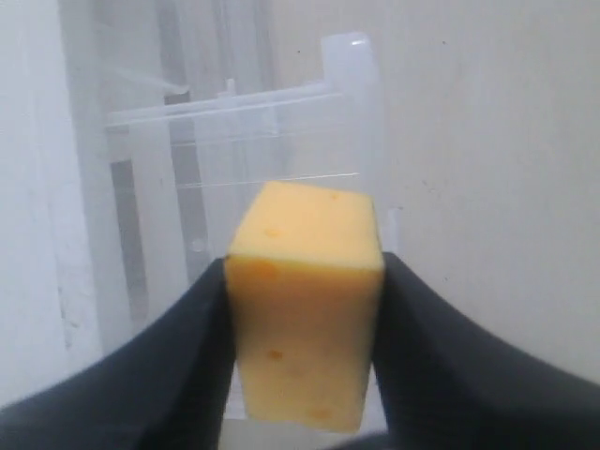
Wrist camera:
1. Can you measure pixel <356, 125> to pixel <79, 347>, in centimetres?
27.6 cm.
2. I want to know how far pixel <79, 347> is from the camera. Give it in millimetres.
193 mm.
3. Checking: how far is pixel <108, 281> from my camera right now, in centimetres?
20.1 cm.
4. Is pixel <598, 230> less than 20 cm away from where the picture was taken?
No.
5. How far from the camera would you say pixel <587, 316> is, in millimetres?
328 mm.
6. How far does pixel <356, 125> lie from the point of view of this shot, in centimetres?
39.4 cm.
